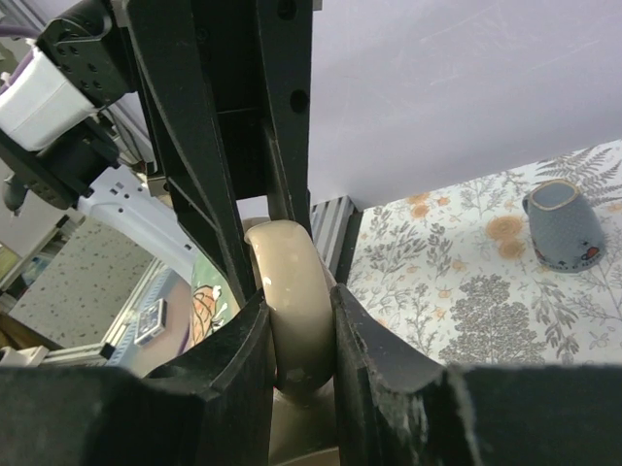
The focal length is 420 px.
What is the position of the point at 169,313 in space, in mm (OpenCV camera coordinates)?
(-293, 166, 863)

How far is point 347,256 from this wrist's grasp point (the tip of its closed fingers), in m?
0.56

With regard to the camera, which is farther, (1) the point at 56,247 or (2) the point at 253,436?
(1) the point at 56,247

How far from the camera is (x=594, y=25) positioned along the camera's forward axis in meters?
0.52

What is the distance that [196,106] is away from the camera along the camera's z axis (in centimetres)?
15.1

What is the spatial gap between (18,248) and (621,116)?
7.553 ft

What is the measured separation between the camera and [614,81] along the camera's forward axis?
560 mm

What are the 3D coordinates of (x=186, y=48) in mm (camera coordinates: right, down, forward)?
(-43, -64, 145)

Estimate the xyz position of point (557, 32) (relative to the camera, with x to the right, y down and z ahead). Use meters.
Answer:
(0.314, -0.256, 0.536)

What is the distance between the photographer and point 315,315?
0.12 meters

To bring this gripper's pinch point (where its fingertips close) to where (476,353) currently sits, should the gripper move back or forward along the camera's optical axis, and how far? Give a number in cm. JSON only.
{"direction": "forward", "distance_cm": 30.1}

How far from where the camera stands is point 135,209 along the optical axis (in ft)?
1.61

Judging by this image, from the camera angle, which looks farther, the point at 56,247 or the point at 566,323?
the point at 56,247

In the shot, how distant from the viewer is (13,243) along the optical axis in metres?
1.95

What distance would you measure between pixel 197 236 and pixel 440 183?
0.62 metres

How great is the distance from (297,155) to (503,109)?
56.2 cm

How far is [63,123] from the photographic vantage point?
38.1 cm

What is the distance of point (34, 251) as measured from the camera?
1999 mm

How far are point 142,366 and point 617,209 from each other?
78.1 centimetres

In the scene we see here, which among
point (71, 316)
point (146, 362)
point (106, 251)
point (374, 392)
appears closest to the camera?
point (374, 392)

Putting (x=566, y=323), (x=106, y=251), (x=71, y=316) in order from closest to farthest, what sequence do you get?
(x=566, y=323) < (x=71, y=316) < (x=106, y=251)

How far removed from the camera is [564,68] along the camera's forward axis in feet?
1.85

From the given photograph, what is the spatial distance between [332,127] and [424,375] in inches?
26.56

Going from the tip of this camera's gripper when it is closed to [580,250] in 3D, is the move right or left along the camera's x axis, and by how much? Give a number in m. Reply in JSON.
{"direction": "right", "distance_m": 0.282}

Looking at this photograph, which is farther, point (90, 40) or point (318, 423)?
point (90, 40)

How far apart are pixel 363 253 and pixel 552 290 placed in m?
0.28

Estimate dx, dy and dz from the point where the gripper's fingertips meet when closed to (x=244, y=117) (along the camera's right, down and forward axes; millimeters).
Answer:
(-27, -71, 36)
